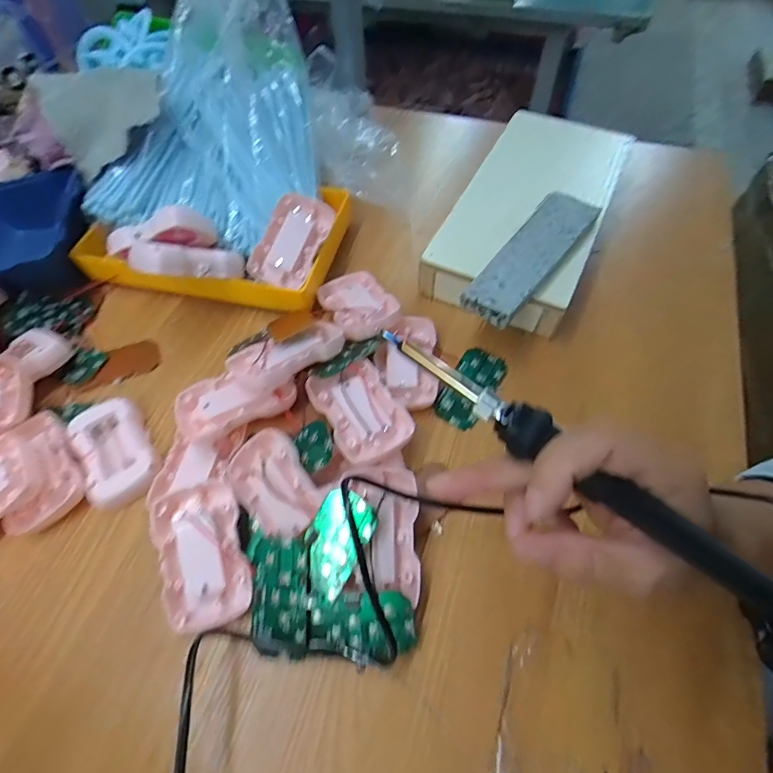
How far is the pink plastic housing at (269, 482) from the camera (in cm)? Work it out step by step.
Opposite edges: (247, 441), (301, 533)
True span ≈ 7.5 cm
Span in the image = √((301 - 247)² + (533 - 441)²) = 107 px
Focal length ≈ 440 px
Distance from the camera = focal length × true span / span in the image = 440 × 7.5 / 107 = 30.8 cm
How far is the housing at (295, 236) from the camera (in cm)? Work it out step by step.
Opposite edges: (313, 198), (270, 285)
True span ≈ 9.0 cm
Span in the image = √((313 - 270)² + (285 - 198)²) = 97 px
Distance from the camera = focal length × true span / span in the image = 440 × 9.0 / 97 = 40.8 cm
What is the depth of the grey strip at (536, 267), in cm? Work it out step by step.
Opposite edges: (581, 200), (479, 316)
True span ≈ 13.2 cm
Span in the image = √((581 - 479)² + (316 - 200)²) = 154 px
Distance from the camera = focal length × true span / span in the image = 440 × 13.2 / 154 = 37.7 cm
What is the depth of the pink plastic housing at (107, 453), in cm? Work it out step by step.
Opposite edges: (97, 404), (130, 501)
True span ≈ 8.1 cm
Span in the image = √((130 - 97)² + (501 - 404)²) = 102 px
Distance from the camera = focal length × true span / span in the image = 440 × 8.1 / 102 = 34.9 cm
